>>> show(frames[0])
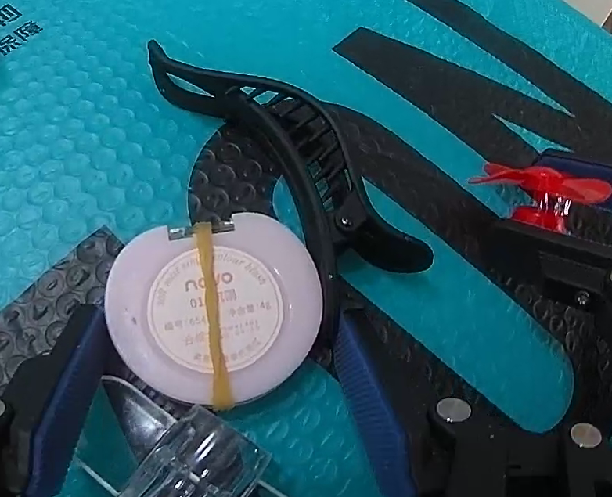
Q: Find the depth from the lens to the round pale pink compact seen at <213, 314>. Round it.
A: 11cm
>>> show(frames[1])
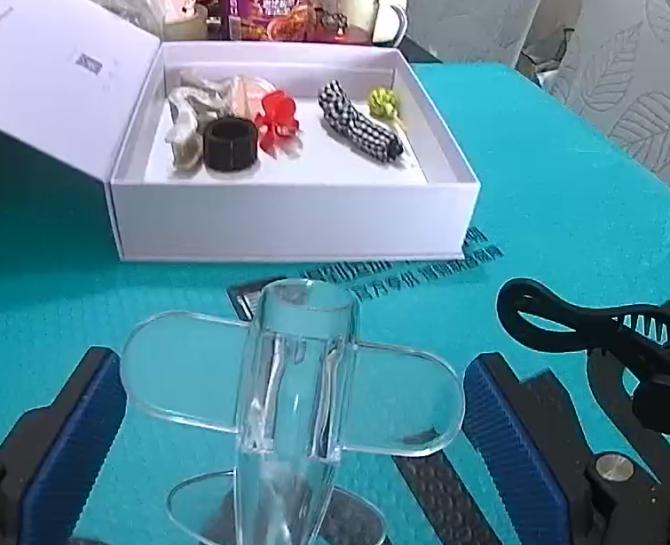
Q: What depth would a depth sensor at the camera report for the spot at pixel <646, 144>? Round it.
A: 57cm
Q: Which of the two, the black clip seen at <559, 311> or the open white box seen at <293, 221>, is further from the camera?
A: The open white box
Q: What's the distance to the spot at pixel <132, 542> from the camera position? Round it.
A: 20cm
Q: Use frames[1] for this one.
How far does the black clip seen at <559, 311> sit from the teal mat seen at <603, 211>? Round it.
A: 32cm
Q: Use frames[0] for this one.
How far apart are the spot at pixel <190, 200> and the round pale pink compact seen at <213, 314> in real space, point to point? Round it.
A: 4cm
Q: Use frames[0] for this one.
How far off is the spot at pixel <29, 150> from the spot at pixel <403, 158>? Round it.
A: 13cm
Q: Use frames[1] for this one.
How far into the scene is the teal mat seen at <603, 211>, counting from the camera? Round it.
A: 41cm
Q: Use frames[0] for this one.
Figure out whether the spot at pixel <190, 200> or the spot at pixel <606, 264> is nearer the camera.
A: The spot at pixel <606, 264>
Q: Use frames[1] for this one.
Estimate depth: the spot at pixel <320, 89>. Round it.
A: 49cm
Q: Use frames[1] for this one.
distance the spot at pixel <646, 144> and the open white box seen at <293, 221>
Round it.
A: 49cm
